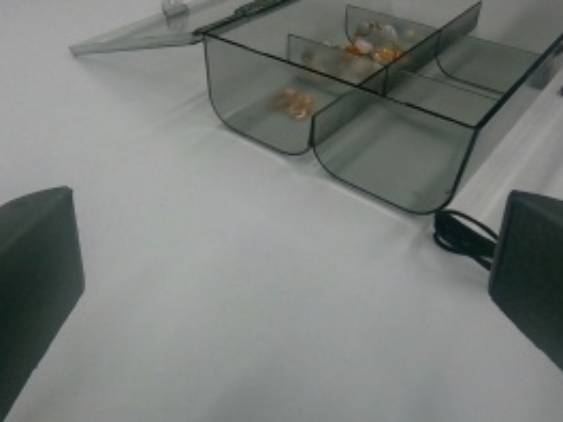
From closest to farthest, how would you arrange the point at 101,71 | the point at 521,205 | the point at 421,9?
the point at 521,205, the point at 101,71, the point at 421,9

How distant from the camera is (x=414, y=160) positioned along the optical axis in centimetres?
16.8

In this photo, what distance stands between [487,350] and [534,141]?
128mm

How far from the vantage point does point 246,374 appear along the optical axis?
13.1cm

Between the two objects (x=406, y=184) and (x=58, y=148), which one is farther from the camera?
(x=58, y=148)

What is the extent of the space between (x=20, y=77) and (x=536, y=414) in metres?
0.29

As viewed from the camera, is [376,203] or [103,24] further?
[103,24]

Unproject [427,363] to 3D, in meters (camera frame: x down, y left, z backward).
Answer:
(0.045, -0.042, -0.137)

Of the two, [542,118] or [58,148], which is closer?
[58,148]

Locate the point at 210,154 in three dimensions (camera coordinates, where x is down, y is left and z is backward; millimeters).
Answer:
(-26, 33, -212)

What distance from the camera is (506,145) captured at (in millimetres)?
223

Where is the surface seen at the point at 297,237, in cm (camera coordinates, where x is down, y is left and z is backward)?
(1.0, -0.6, -17.4)

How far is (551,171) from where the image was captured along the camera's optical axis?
210mm

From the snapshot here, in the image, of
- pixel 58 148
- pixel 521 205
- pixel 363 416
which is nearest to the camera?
pixel 521 205

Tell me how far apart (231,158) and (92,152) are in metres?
0.07

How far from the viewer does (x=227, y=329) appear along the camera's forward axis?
0.468 ft

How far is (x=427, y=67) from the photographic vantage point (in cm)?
26.4

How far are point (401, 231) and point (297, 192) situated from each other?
0.146ft

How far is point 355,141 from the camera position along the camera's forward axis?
0.590 ft

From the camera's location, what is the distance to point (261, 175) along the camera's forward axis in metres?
0.20

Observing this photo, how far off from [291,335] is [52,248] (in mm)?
84

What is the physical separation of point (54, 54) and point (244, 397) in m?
0.26

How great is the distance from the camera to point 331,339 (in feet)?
0.47
